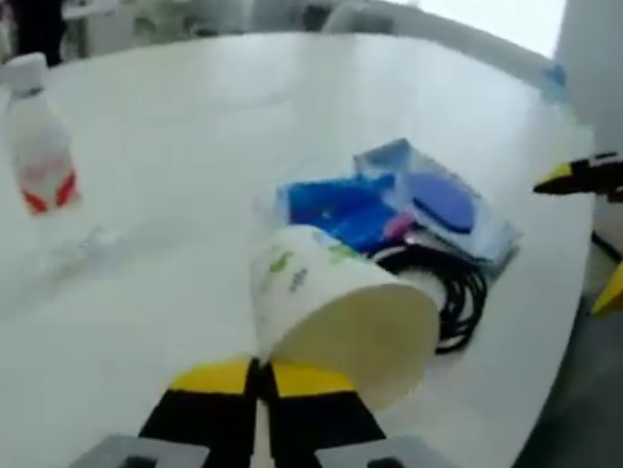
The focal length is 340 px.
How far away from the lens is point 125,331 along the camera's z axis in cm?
21.2

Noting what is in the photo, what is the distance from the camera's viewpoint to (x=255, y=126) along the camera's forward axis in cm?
48.0

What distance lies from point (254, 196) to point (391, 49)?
3.965ft

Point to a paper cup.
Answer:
(341, 310)

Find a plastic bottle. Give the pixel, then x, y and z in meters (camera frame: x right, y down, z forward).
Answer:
[42,154], at (-0.179, -0.052, 0.174)

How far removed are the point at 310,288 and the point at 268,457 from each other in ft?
0.428

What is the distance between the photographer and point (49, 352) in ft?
0.591

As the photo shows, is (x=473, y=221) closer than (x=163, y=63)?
Yes

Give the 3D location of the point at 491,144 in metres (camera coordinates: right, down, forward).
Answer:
(0.363, -0.167, 0.598)

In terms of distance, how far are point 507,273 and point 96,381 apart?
38.5cm

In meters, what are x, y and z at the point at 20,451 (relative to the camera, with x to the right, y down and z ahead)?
(-0.171, 0.144, 0.121)

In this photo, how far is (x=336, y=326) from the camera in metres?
0.106

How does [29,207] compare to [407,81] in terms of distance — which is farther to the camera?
[407,81]

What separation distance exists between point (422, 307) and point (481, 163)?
494 mm

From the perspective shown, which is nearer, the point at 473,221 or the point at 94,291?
the point at 94,291

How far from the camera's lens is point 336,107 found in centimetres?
58.9

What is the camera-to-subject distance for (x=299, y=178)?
1.290 feet

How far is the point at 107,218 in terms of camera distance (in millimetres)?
291

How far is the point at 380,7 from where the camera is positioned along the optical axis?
234.9 centimetres
